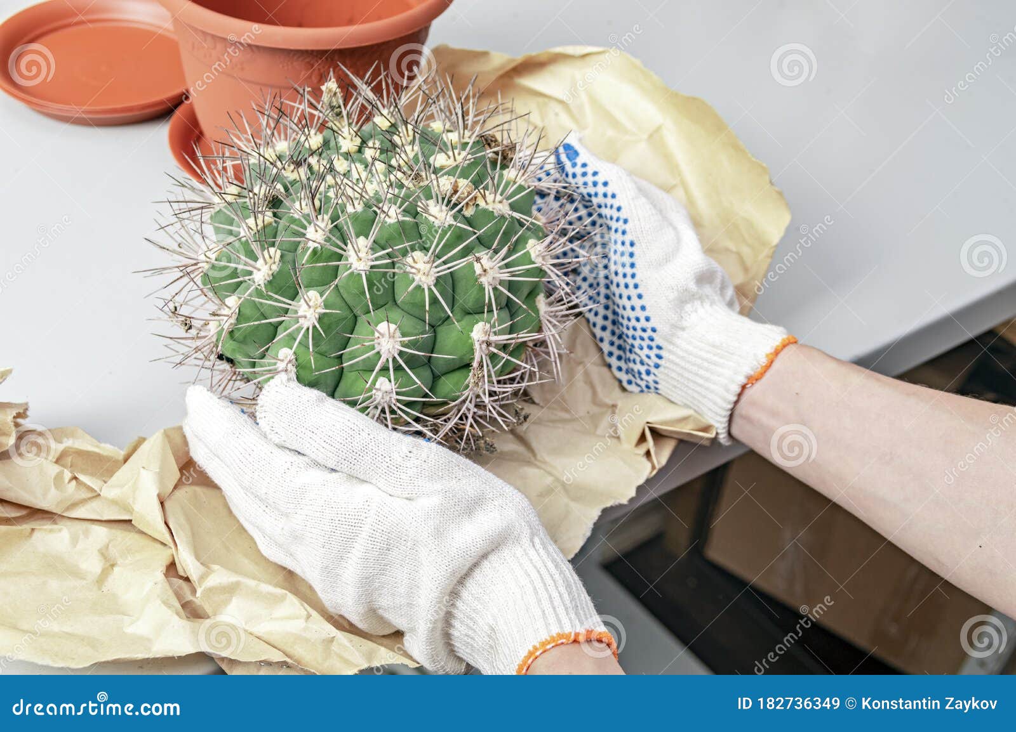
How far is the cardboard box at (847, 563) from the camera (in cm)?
78.9
